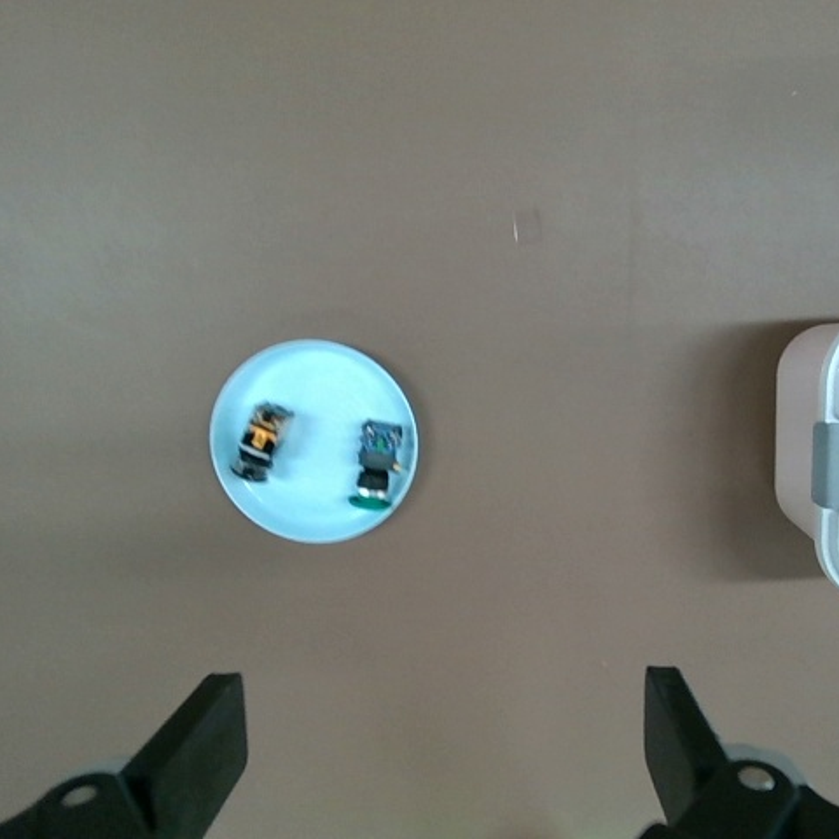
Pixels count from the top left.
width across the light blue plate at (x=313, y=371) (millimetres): 188
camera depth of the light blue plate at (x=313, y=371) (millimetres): 614
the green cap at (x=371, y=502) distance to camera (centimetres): 61.0
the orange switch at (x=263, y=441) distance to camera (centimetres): 58.5
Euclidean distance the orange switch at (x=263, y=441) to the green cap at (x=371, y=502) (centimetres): 10.8
